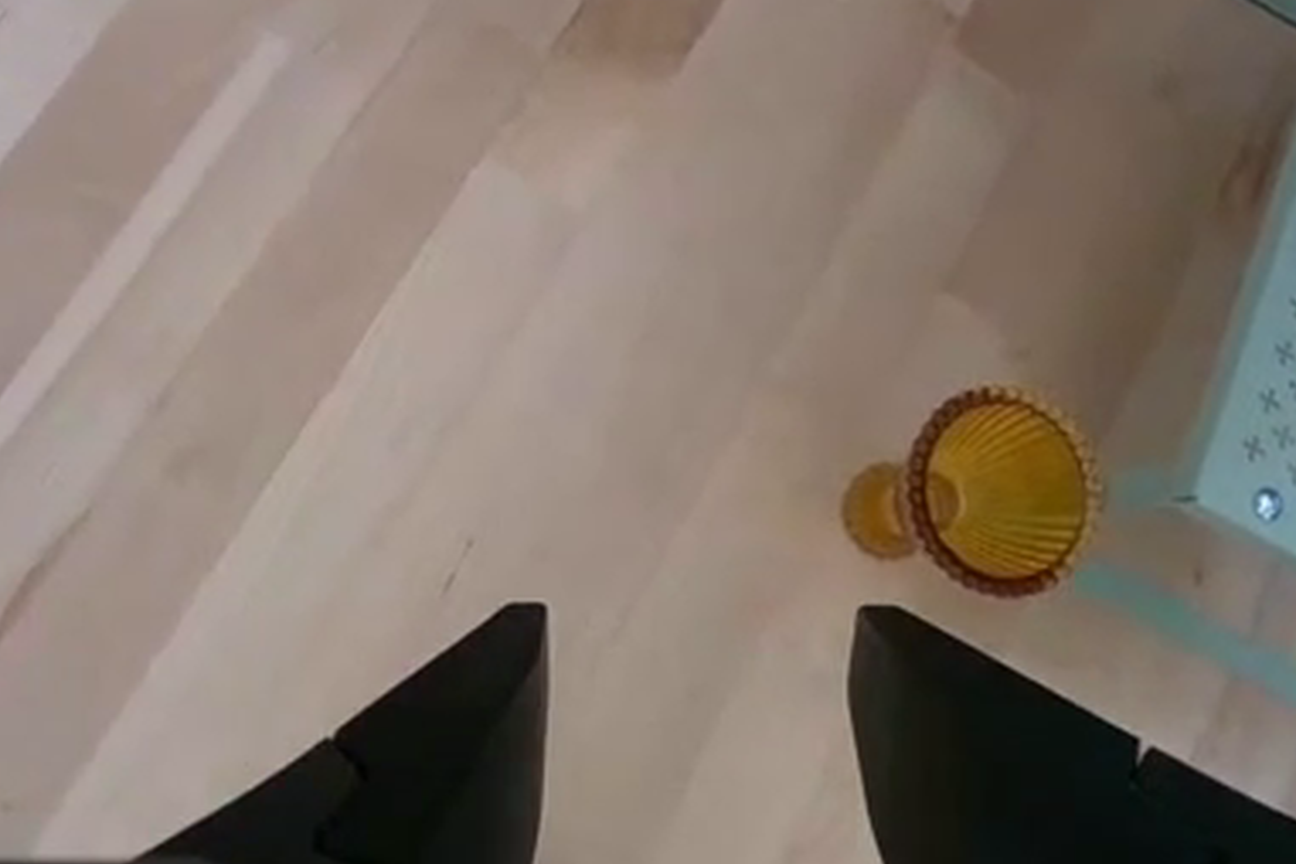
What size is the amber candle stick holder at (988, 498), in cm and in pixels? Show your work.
Real size ≈ 6.5 cm
Edges: (947, 573), (1010, 390)
Size in pixels = √((1010 − 947)² + (573 − 390)²) = 194 px
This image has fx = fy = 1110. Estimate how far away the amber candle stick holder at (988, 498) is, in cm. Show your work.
Depth = focal length × real size / size in pixels = 1110 × 6.5 / 194 = 37.2 cm
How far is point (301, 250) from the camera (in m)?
0.409
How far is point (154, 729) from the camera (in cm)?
37.8
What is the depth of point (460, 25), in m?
0.433
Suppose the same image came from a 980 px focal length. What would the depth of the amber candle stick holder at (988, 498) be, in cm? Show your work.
Depth = focal length × real size / size in pixels = 980 × 6.5 / 194 = 32.8 cm
